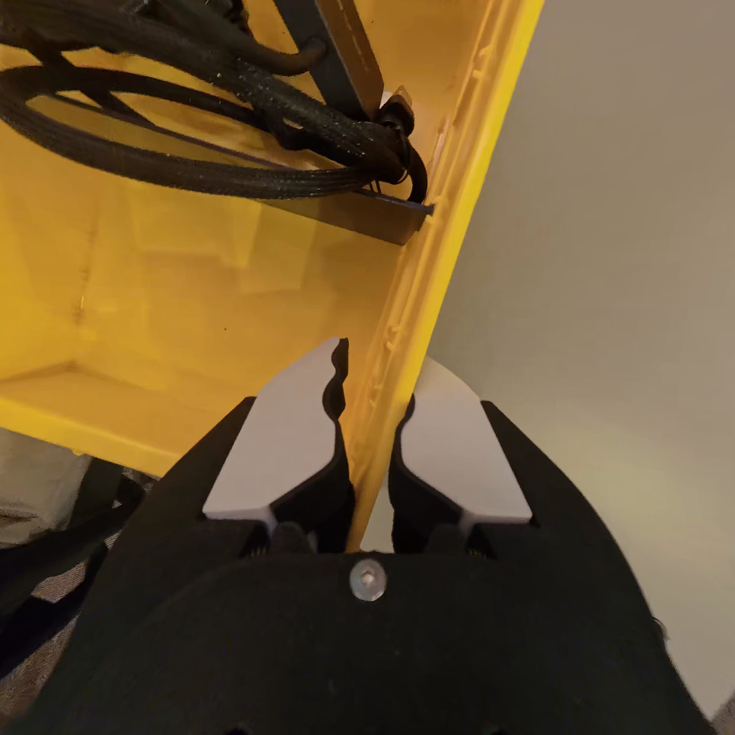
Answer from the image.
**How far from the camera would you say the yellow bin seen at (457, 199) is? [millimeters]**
98 mm

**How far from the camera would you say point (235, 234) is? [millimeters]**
181 mm

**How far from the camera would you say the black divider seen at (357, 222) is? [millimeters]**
154 mm

